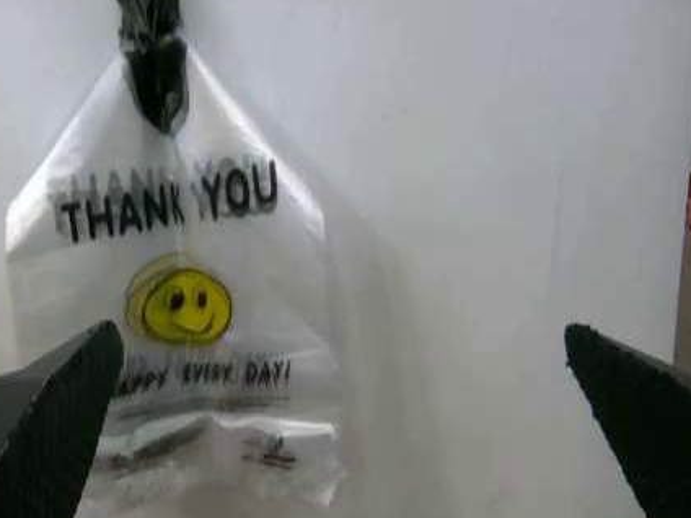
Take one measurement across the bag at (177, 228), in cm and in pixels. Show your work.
Actual span: about 30.5 cm
Endpoints: (7, 241), (322, 217)
Span in pixels = sqrt((322 - 7)^2 + (241 - 217)^2) = 316 px
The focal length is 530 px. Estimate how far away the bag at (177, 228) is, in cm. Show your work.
Distance from the camera = focal length * actual span / span in pixels = 530 * 30.5 / 316 = 51.2 cm
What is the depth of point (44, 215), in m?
0.52
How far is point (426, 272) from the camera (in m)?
0.55
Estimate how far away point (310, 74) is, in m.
0.52
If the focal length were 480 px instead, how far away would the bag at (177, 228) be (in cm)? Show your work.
Distance from the camera = focal length * actual span / span in pixels = 480 * 30.5 / 316 = 46.3 cm
